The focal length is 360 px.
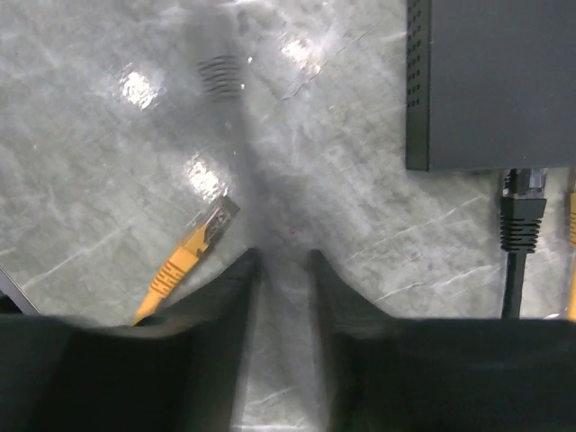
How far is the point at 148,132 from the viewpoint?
14.4 cm

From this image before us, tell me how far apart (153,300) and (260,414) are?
0.073 m

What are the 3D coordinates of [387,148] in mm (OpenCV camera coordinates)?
(38, -27, 145)

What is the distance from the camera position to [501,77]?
11.6 cm

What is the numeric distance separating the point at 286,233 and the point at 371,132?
54 millimetres

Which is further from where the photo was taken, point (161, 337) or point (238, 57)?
point (238, 57)

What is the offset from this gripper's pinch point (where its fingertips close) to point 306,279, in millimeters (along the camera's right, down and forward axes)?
(10, 10, 5)

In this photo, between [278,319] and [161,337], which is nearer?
[161,337]

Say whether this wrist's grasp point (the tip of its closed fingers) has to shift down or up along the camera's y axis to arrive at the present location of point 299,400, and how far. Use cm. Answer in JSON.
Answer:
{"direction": "down", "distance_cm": 6.8}

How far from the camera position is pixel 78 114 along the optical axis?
14.3cm

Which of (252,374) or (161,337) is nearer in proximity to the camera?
(161,337)

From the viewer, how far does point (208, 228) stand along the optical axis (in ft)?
0.491

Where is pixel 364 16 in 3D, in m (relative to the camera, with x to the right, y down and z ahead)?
(0.027, -0.077, 0.137)

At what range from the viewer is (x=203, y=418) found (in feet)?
0.244

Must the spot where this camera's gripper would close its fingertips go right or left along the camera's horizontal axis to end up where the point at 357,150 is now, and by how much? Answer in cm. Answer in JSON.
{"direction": "right", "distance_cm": 3.1}

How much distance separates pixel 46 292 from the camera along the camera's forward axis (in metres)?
0.155

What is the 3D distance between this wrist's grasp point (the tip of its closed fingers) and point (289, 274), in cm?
0.9

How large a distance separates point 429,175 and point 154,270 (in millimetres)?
124

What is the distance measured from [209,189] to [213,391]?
90 mm

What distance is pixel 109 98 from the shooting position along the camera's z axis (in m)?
0.142

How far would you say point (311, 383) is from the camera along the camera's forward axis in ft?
0.532

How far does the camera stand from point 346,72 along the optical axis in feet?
0.460

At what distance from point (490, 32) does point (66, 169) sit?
0.168m

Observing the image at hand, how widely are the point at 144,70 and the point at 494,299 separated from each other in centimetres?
17.7

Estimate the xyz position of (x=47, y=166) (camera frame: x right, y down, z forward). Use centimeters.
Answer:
(-10.3, -2.0, 14.6)
